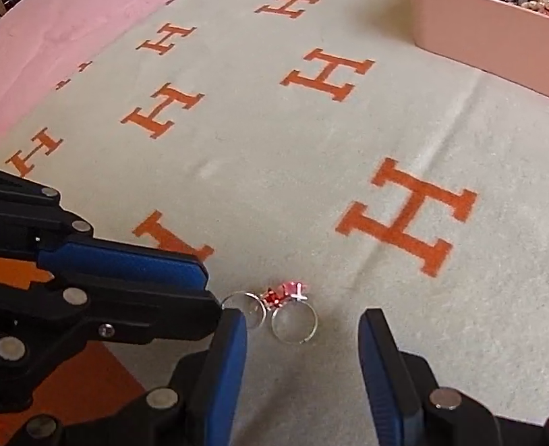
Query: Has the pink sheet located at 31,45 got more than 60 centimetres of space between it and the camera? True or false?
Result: true
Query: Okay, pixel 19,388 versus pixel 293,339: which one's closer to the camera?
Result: Pixel 19,388.
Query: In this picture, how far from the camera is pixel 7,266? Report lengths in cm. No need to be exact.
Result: Roughly 21 centimetres from the viewpoint.
